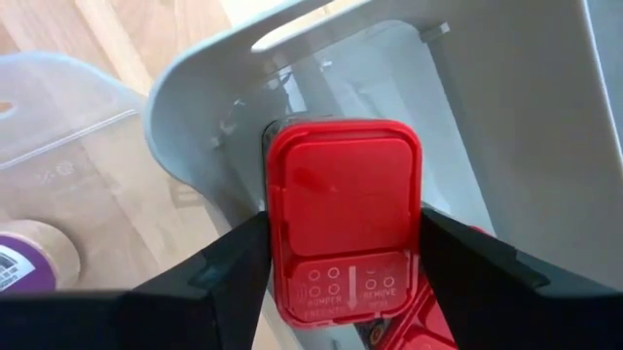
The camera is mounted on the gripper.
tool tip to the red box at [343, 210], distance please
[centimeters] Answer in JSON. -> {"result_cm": 2.0}
